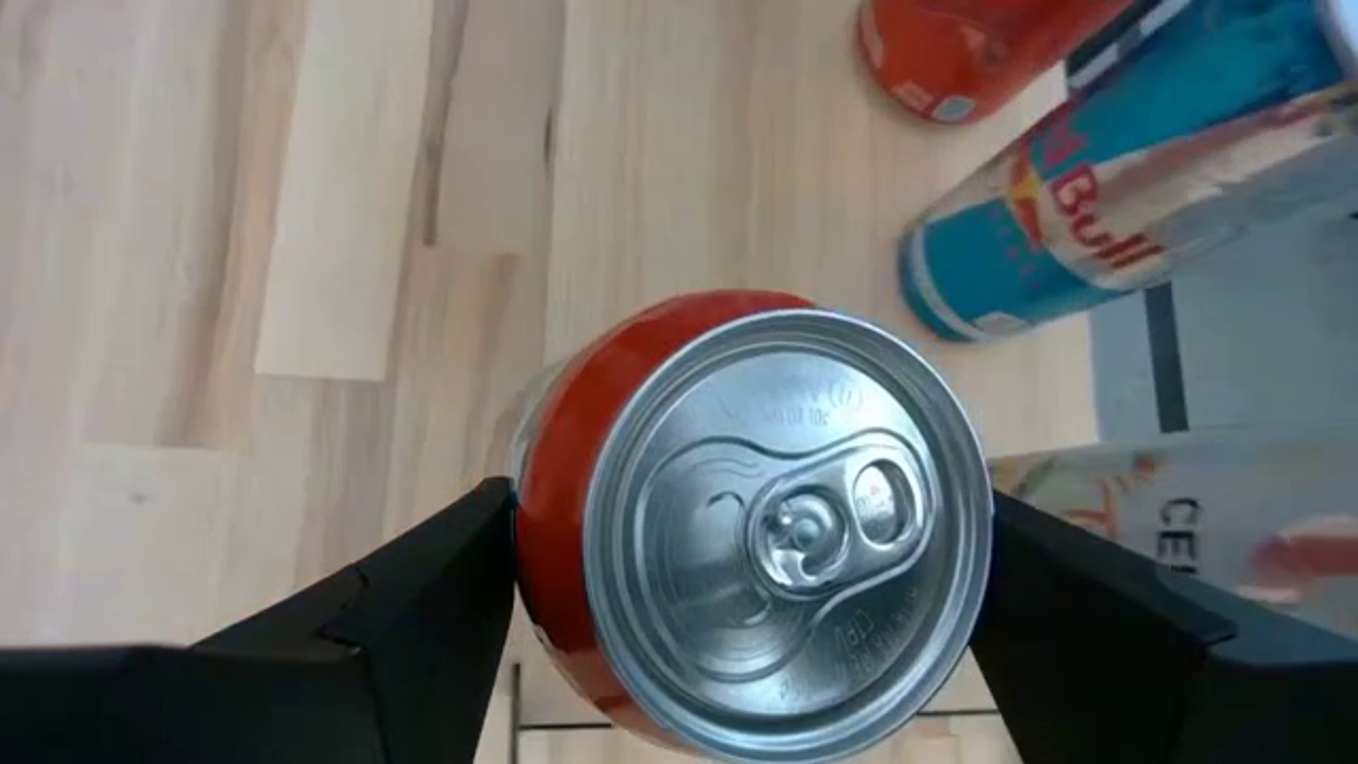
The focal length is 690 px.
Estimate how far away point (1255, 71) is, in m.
0.119
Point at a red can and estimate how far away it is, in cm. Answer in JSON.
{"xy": [758, 529], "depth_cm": 8.1}
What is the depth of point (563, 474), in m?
0.083
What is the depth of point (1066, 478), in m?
0.157
